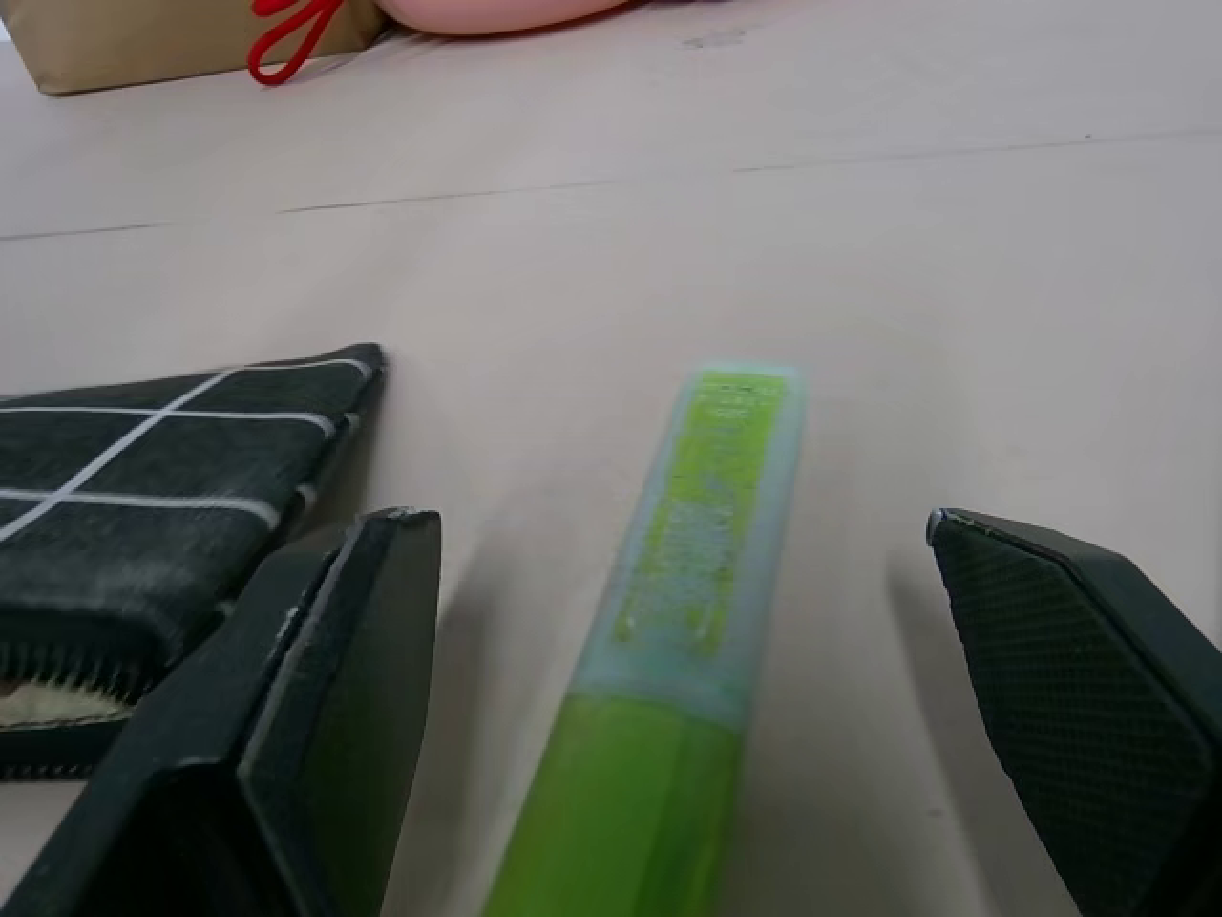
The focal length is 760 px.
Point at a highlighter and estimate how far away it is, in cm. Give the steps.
Position in the image: (667, 667)
Edge pixels: (592, 627), (753, 689)
Size in the image = sqrt((753 - 592)^2 + (689 - 627)^2) = 173 px
True size ≈ 2.2 cm
Distance from the camera = focal length * true size / size in the image = 760 * 2.2 / 173 = 9.7 cm
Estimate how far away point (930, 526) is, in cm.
9.6
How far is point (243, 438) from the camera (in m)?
0.13
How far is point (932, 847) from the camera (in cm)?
8.6
